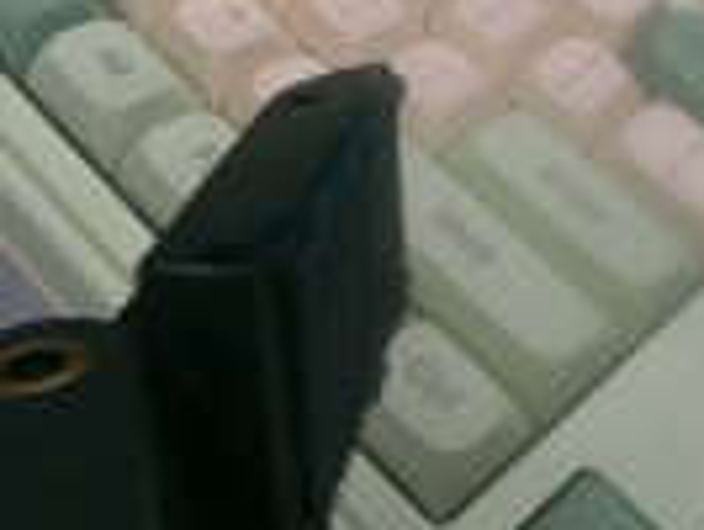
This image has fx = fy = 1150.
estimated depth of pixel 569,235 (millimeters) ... 167
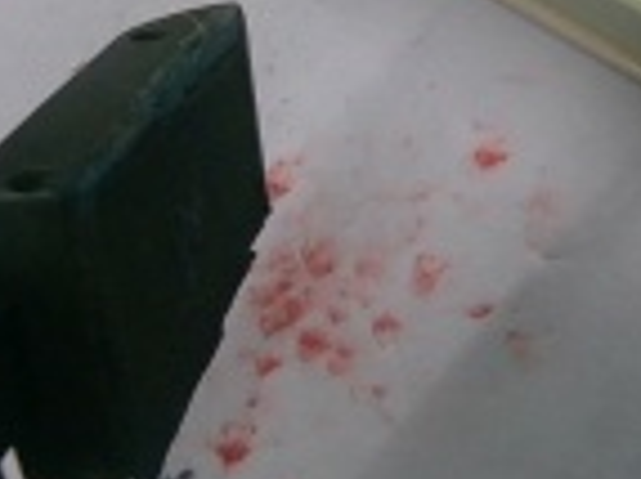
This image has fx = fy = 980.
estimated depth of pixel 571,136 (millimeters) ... 124
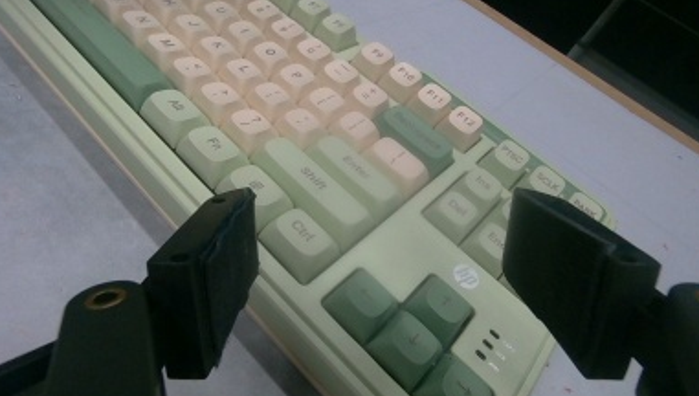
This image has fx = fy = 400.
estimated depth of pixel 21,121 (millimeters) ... 158
